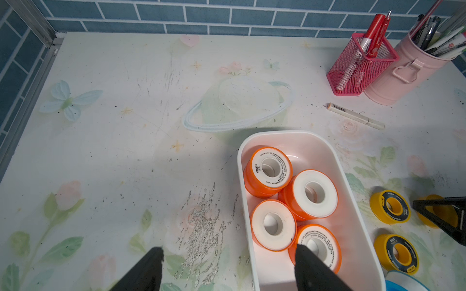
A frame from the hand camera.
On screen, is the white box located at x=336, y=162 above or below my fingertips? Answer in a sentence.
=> The white box located at x=336, y=162 appears above the fingertips in the image.
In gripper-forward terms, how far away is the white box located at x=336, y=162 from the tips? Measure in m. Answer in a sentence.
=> In the pointing direction, the distance still to close between the jaws and the white box located at x=336, y=162 is 0.17 m.
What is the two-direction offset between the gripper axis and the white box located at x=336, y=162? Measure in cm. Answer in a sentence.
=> Aligning the claw with the white box located at x=336, y=162 in the tool frame takes 17 cm to the right and 4 cm down.
